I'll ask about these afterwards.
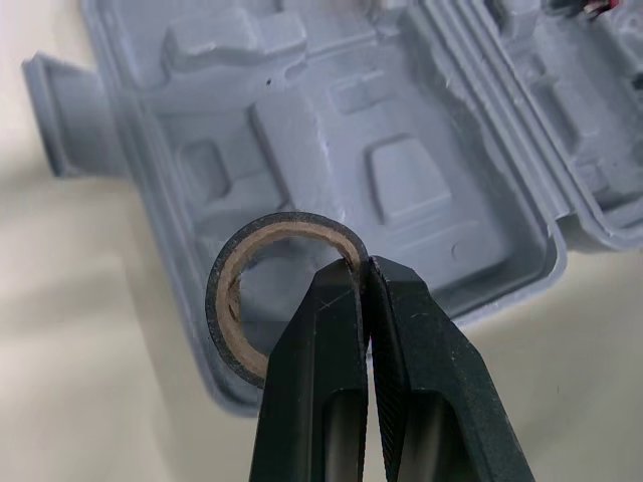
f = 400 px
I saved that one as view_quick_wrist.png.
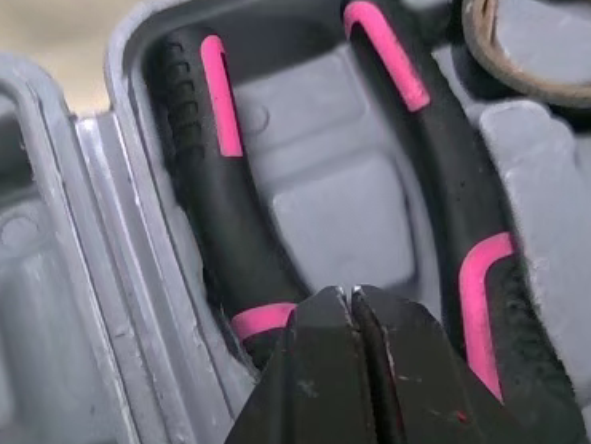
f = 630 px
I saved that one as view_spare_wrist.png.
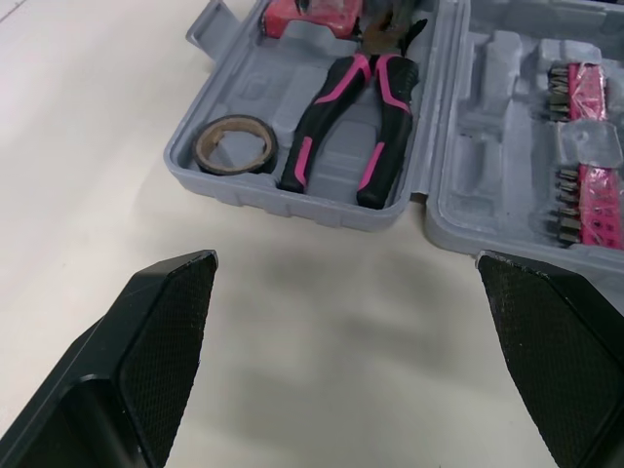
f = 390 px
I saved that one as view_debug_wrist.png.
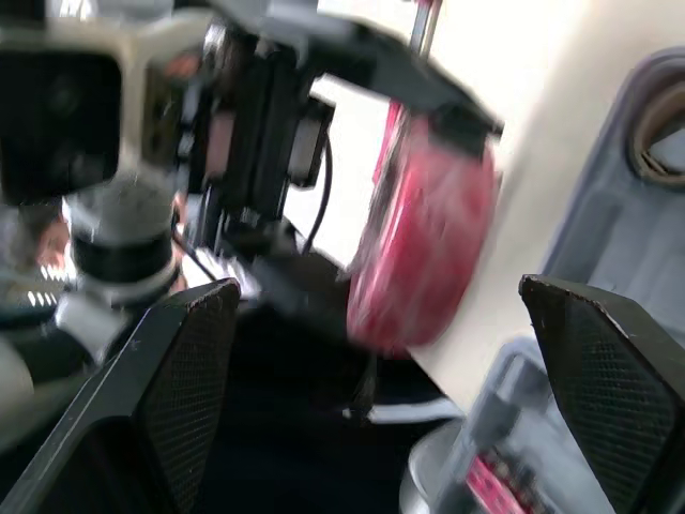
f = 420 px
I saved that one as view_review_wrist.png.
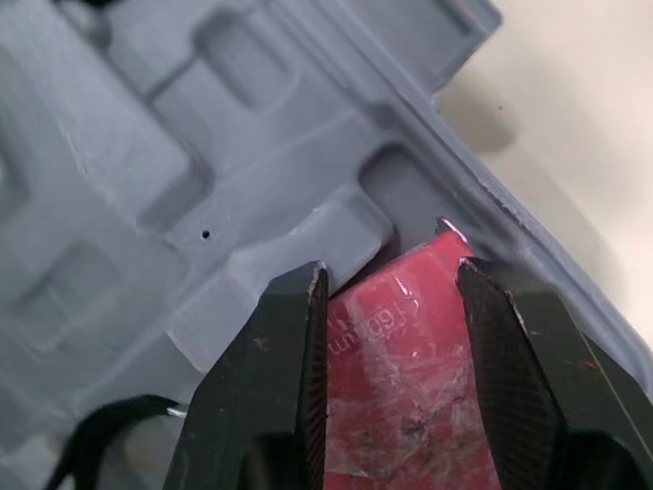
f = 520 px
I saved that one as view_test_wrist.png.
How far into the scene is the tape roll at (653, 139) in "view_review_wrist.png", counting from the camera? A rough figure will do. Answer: about 167 mm
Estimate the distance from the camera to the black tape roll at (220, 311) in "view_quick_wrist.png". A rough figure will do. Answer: about 89 mm
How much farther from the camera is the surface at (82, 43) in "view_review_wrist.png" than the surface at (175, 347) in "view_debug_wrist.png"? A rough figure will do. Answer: 40 mm
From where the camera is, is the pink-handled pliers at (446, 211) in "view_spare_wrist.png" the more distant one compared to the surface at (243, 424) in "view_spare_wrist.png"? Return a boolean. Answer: true
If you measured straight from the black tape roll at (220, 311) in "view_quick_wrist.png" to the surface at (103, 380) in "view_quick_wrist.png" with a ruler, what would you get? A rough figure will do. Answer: about 58 mm
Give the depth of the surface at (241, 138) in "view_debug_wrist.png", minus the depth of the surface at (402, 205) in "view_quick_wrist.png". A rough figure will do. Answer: 63 mm
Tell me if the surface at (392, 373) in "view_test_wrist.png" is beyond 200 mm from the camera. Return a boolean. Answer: false
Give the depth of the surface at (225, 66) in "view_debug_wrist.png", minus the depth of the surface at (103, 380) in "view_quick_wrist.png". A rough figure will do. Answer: 106 mm
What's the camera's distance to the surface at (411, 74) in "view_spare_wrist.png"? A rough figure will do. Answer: about 116 mm
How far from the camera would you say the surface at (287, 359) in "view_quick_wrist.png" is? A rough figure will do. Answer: about 64 mm
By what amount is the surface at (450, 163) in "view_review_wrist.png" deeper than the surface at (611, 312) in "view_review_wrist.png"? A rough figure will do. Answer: about 31 mm
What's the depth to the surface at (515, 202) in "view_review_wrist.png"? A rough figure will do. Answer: about 230 mm
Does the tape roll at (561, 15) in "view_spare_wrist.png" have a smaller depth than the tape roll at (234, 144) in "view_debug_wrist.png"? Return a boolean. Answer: true
